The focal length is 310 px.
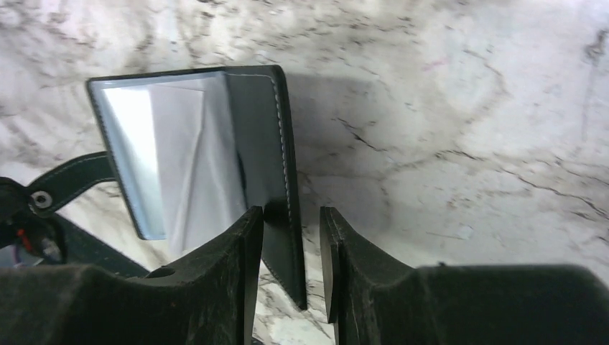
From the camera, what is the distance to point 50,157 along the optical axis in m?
0.29

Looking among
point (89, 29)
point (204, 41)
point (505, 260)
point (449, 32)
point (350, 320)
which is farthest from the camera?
point (89, 29)

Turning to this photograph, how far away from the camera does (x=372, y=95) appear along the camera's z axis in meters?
0.14

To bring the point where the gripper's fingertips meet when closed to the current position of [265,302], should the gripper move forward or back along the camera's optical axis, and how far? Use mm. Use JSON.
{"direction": "forward", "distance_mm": 81}

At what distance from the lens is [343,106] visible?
149 millimetres

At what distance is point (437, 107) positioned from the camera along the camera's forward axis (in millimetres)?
131

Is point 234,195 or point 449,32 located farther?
point 234,195

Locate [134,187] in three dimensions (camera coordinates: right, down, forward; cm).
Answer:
(-9.9, 0.8, 17.9)

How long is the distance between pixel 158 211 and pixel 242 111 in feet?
0.28

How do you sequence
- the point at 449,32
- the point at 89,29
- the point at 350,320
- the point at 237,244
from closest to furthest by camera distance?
the point at 350,320 → the point at 237,244 → the point at 449,32 → the point at 89,29

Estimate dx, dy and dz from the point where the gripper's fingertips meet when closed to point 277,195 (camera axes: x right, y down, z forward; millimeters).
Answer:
(-6, -10, -17)

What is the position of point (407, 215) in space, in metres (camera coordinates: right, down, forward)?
(0.050, 0.020, 0.155)

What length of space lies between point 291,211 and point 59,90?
0.799 feet

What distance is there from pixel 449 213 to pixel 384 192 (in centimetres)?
3.1

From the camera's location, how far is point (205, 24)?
0.544 feet

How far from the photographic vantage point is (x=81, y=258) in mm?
348

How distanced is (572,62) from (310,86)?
101 mm

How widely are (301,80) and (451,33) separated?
0.07 m

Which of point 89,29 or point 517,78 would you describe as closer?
point 517,78

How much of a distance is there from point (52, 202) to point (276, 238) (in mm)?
134

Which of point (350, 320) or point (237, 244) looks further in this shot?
point (237, 244)

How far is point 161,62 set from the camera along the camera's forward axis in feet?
0.62

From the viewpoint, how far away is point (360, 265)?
0.253 ft

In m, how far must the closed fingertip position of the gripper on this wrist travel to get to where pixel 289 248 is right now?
0.02

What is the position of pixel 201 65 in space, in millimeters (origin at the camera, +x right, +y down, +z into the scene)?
(-60, -62, 176)

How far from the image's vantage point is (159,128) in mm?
158

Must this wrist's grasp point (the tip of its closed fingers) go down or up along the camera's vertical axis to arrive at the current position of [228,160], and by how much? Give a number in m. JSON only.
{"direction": "up", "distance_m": 0.026}
